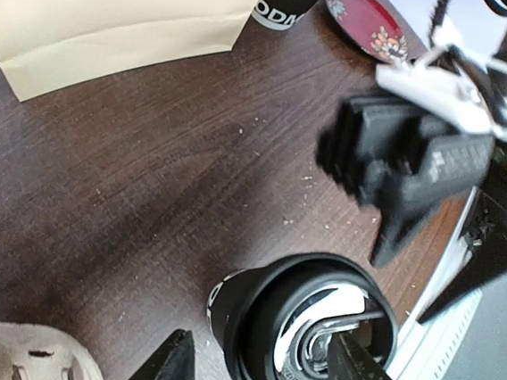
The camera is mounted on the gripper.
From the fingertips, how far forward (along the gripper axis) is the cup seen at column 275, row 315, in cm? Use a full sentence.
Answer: In the gripper's forward direction, the gap from the tips to the cup seen at column 275, row 315 measures 2.2 cm.
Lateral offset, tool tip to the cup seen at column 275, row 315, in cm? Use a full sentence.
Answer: The TCP must translate sideways to align with the cup seen at column 275, row 315, by 0.5 cm to the right.
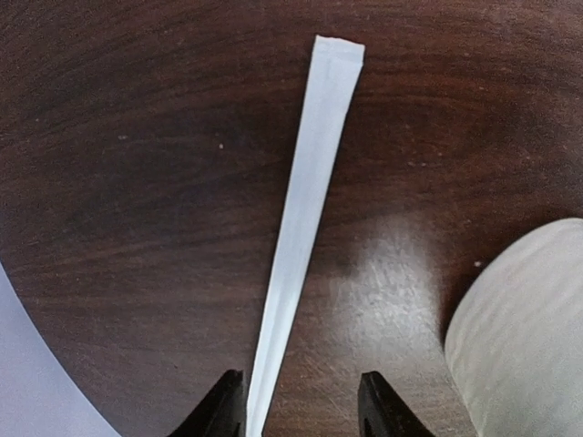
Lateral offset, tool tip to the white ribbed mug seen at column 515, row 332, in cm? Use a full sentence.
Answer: The TCP must translate sideways to align with the white ribbed mug seen at column 515, row 332, by 6.5 cm to the right.
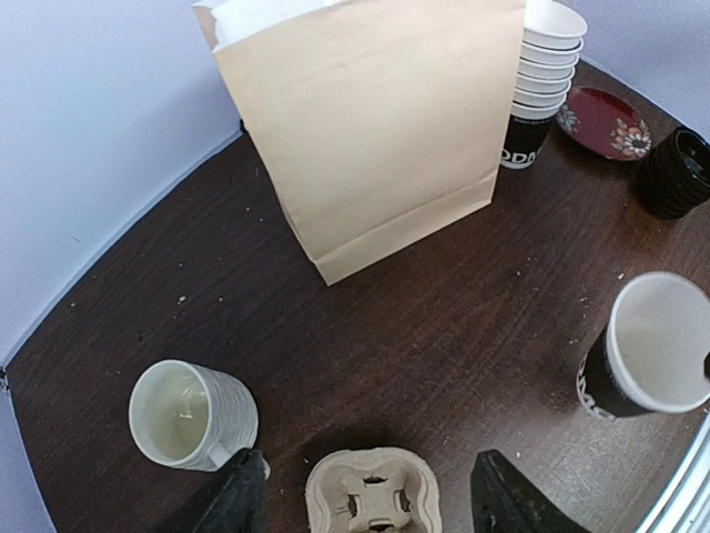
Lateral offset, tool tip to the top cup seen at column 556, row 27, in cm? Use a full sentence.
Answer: The TCP must translate sideways to align with the top cup seen at column 556, row 27, by 17.5 cm to the right.
